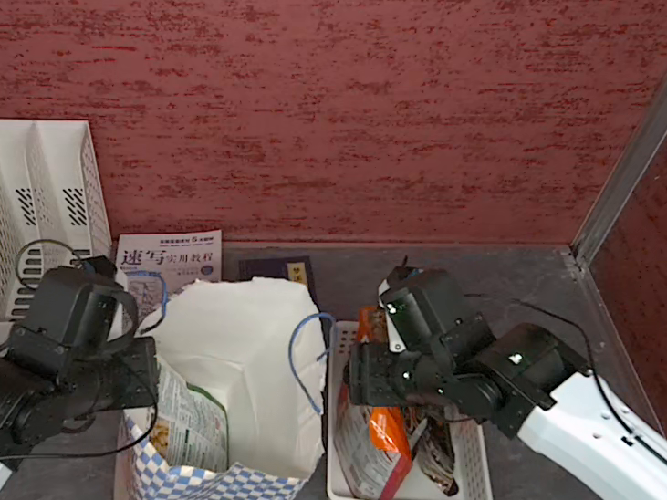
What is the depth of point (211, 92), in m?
1.023
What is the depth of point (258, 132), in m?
1.081
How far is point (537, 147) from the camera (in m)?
1.106
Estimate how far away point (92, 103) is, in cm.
103.9
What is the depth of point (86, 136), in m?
1.023
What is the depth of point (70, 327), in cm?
50.4
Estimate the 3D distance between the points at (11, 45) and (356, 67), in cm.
50.8
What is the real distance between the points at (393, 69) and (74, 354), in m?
0.711
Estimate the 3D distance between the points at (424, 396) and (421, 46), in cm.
58.2
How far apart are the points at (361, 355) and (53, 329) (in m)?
0.330
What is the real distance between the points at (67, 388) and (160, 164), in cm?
69.3
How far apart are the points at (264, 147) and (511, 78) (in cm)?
39.3
